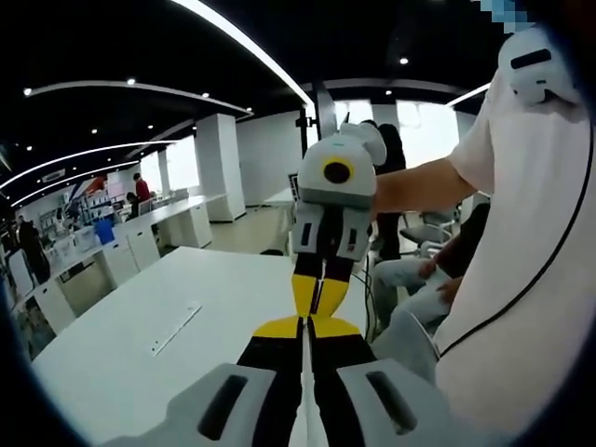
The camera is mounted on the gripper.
<question>Give the depth of the spot at column 200, row 246 relative to the camera.</question>
<answer>About 303 centimetres.</answer>
<question>Give the depth of the spot at column 262, row 155 relative to the camera.</question>
<answer>About 497 centimetres.</answer>
<question>Give the depth of the spot at column 271, row 244 relative to the camera.</question>
<answer>About 302 centimetres.</answer>
<question>Give the depth of the spot at column 427, row 127 relative to the camera.</question>
<answer>About 360 centimetres.</answer>
